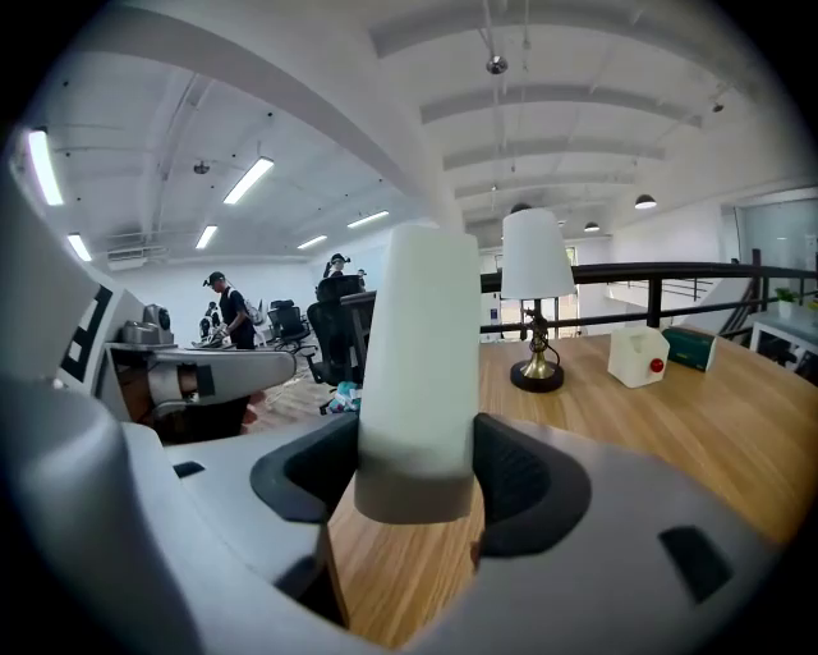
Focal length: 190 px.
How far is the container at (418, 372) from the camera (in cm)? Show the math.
Actual size ~ 5.5 cm
Edges: (364, 371), (478, 379)
Size in pixels = sqrt((478 - 364)**2 + (379 - 371)**2) = 114 px
Distance from the camera = focal length * actual size / size in pixels = 190 * 5.5 / 114 = 9.2 cm
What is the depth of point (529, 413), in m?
0.316
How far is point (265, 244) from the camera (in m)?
5.224
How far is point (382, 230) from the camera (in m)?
5.530
